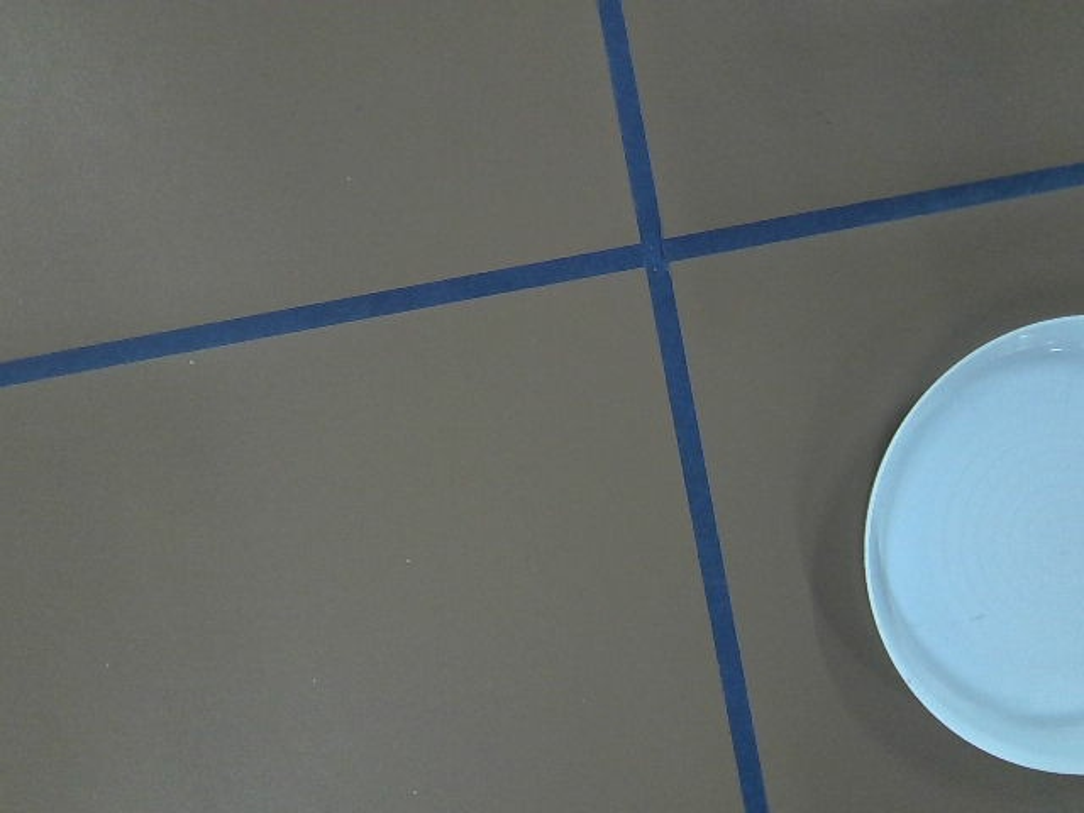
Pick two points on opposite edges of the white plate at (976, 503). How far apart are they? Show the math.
Physical size ≈ 16.4 cm
Opposite edges: (974, 351), (974, 744)
Apparent size = 744 − 351 = 393 px
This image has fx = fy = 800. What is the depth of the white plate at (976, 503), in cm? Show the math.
Depth = focal length × physical size / apparent size = 800 × 16.4 / 393 = 33.4 cm
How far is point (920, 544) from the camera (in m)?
0.337
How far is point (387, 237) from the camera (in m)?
0.337
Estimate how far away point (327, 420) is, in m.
0.339
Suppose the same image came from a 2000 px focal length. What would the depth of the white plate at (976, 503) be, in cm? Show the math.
Depth = focal length × physical size / apparent size = 2000 × 16.4 / 393 = 83.5 cm
